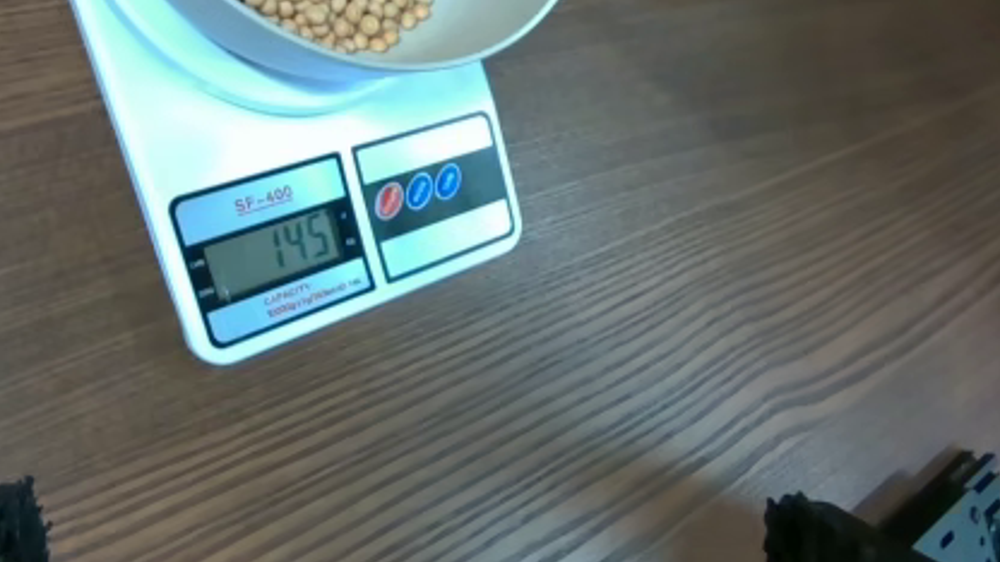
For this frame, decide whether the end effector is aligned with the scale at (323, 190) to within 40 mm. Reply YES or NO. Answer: NO
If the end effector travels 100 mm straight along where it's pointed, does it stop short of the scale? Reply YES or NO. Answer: YES
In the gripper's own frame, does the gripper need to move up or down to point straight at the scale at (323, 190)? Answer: down
